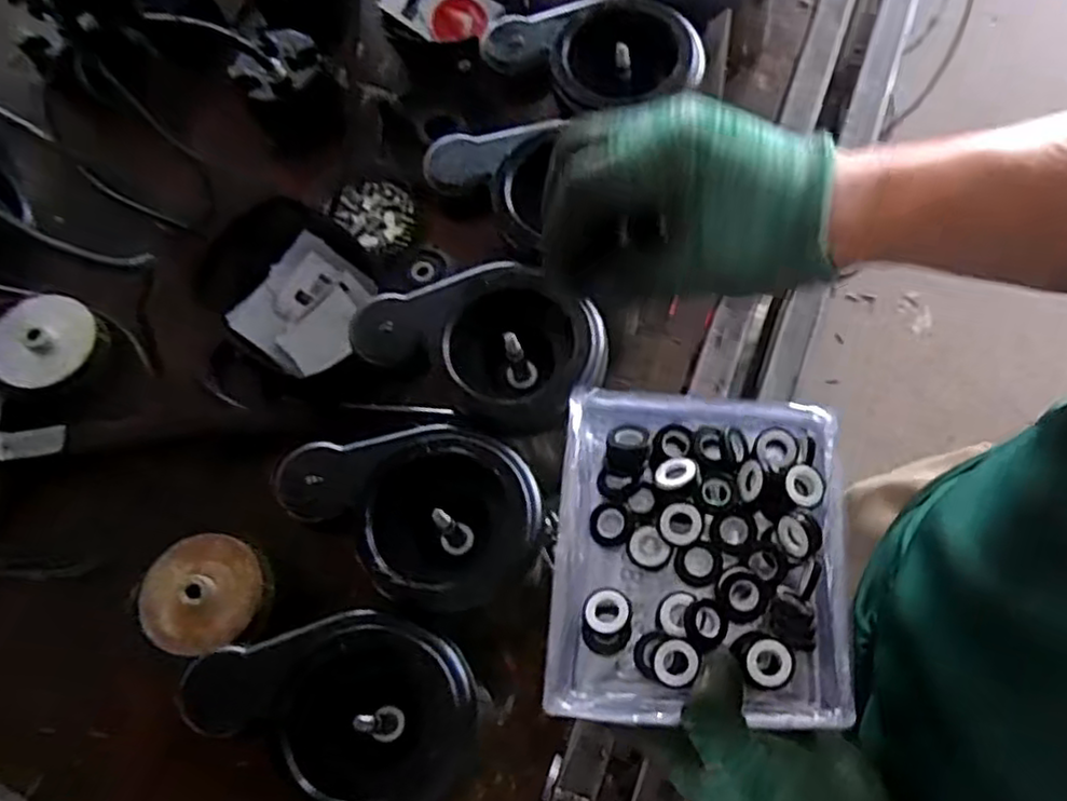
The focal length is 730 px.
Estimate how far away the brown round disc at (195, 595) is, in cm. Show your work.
Endpoints: (135, 594), (270, 594)
Real size ≈ 10.2 cm
Apparent size = 270 − 135 = 135 px
Distance from the camera = focal length × real size / apparent size = 730 × 10.2 / 135 = 55.2 cm
